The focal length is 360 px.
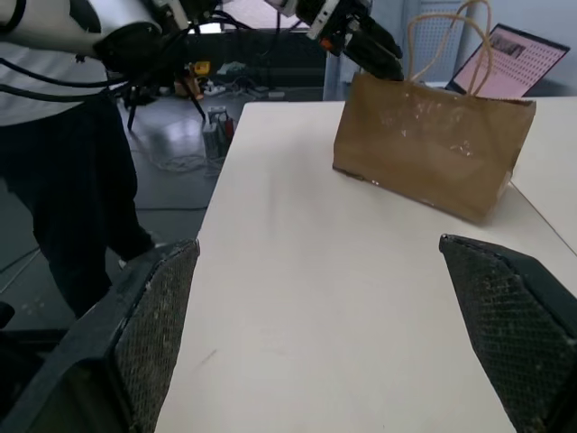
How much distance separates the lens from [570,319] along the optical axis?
0.06 metres

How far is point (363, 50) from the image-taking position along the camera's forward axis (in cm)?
37.6

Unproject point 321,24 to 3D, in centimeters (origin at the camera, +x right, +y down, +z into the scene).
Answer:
(3.7, -19.8, 36.5)

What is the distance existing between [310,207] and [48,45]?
299 millimetres

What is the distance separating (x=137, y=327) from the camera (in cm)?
6.5

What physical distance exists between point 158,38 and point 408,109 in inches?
10.97

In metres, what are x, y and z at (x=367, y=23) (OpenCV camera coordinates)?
(0.085, -0.200, 0.364)

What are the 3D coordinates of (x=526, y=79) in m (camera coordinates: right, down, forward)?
(0.579, -0.327, 0.841)

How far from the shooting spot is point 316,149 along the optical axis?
524 millimetres

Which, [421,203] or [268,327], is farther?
[421,203]

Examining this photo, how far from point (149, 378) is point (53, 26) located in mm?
350

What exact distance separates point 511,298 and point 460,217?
1.167ft

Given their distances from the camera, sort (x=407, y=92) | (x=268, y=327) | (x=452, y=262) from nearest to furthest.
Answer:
(x=452, y=262) < (x=268, y=327) < (x=407, y=92)

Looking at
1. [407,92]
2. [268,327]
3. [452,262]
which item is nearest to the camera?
[452,262]

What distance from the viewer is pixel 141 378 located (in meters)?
0.07

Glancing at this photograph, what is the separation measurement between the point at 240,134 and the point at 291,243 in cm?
27.8

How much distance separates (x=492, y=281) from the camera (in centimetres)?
7.8

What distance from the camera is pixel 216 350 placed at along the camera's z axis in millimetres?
264

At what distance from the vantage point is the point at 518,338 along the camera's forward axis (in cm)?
6.9

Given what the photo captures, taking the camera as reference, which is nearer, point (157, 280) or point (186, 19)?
point (157, 280)

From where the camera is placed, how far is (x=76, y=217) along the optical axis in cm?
82.3

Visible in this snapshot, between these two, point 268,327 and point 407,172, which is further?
point 407,172

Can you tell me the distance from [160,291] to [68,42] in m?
0.34
